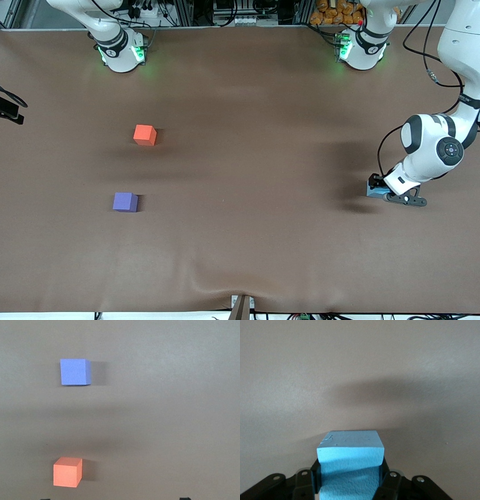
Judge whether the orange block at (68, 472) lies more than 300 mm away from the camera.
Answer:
yep
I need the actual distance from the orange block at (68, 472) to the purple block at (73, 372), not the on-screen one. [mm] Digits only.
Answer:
256
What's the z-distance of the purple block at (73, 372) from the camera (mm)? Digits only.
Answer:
522
